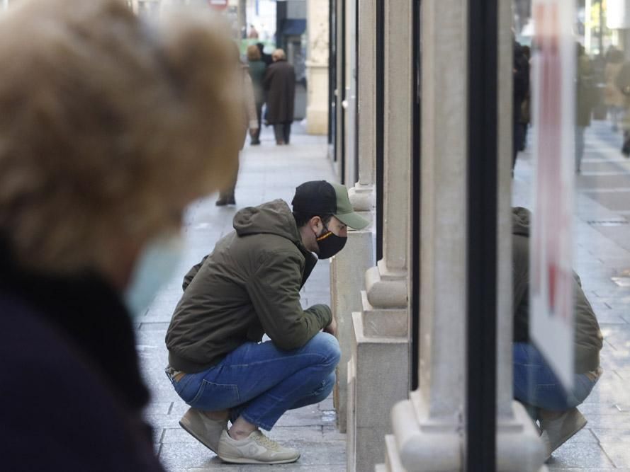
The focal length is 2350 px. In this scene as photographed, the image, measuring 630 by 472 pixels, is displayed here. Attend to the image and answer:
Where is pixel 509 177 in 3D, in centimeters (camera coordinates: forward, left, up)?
(466, -39, 12)

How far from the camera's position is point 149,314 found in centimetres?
1629

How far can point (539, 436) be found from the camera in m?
5.18

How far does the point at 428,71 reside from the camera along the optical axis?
17.0ft

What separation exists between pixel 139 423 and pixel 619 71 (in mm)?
1939

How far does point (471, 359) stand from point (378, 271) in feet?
15.2

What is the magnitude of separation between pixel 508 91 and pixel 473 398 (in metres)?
0.62

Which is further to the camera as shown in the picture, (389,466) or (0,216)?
(389,466)

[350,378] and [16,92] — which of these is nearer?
[16,92]

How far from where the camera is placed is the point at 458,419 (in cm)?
503

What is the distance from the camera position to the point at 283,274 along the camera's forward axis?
9.63 metres

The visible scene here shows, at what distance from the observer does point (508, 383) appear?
15.6 feet

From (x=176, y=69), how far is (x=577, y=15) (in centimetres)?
152

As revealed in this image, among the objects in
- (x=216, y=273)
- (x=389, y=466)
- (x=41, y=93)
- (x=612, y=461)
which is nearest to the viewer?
(x=41, y=93)

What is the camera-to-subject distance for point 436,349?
16.6 feet

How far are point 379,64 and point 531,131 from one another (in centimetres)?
679

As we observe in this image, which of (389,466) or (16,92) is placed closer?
(16,92)

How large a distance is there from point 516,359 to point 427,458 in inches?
11.5

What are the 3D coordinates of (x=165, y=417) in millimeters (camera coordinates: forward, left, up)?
(11881, 758, -919)

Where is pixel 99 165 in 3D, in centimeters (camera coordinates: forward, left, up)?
(217, 20, 6)

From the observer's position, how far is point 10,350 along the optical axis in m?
2.05

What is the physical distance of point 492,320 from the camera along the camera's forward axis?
4.58m

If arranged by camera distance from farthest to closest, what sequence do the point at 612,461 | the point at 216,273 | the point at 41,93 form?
the point at 216,273 > the point at 612,461 > the point at 41,93
